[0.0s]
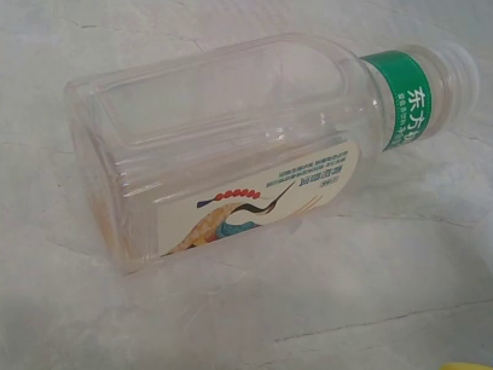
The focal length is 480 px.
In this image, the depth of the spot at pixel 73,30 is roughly 273 millimetres.
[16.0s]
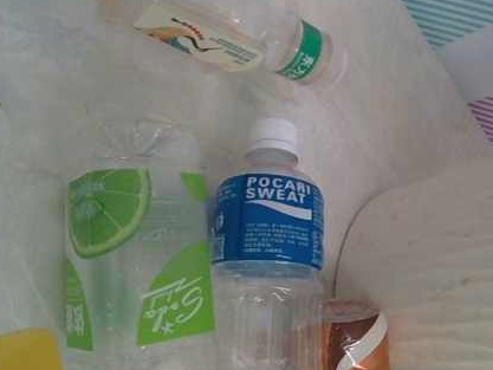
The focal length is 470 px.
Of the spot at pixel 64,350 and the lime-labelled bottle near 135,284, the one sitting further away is the spot at pixel 64,350.
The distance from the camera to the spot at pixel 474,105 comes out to 567 millimetres.
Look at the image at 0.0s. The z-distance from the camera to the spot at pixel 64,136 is 214 millimetres.
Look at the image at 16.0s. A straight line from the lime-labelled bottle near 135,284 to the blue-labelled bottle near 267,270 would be 74 millimetres long.
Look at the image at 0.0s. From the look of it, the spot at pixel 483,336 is 174 millimetres from the camera.
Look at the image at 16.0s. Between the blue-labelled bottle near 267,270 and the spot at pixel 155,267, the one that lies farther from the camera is the blue-labelled bottle near 267,270.
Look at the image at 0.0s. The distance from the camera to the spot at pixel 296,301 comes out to 173 millimetres.
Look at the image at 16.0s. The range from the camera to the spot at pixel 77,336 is 198 millimetres.
